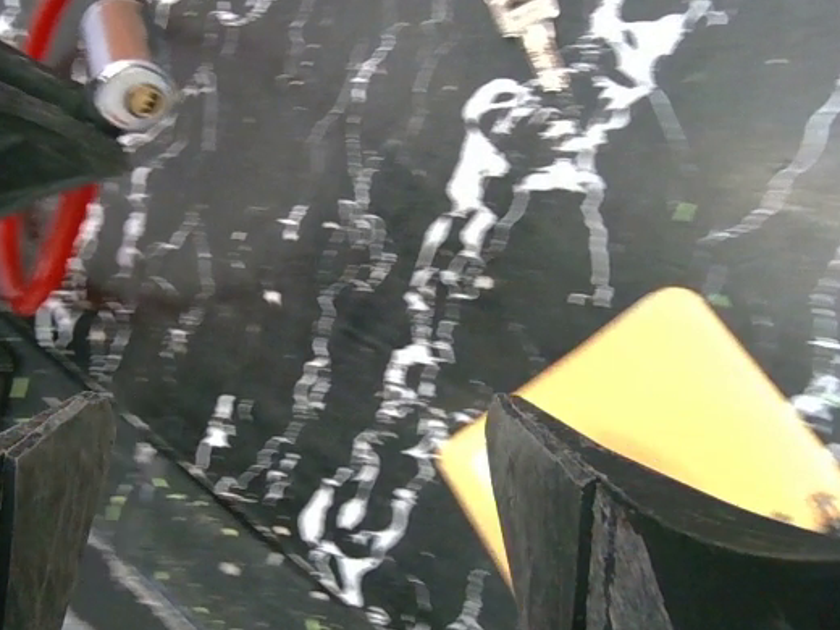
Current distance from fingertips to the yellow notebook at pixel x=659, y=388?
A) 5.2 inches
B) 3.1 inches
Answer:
A)
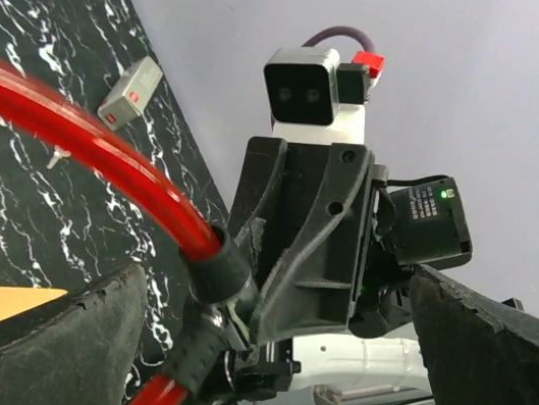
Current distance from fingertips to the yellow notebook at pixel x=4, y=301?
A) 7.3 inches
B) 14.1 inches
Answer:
B)
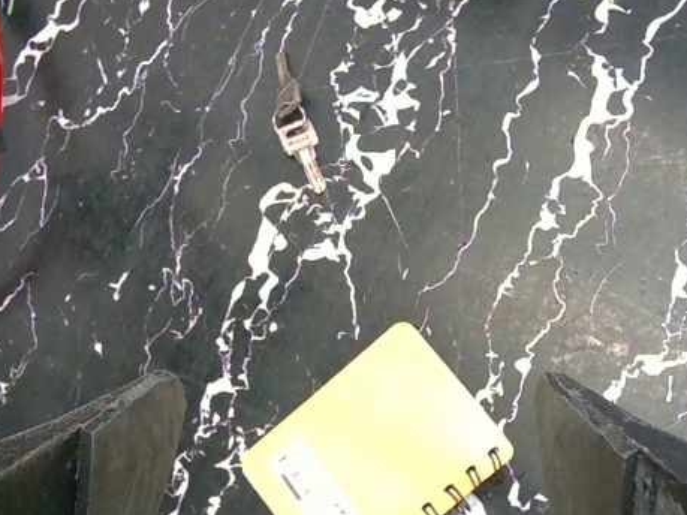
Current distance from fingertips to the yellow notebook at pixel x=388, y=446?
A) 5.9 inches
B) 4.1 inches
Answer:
A)
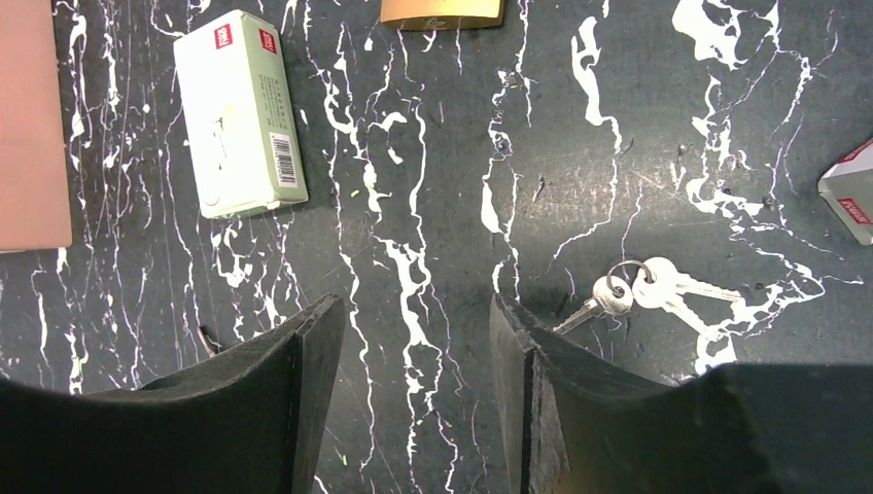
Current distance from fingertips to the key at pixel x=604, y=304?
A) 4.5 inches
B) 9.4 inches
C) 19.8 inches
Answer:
A)
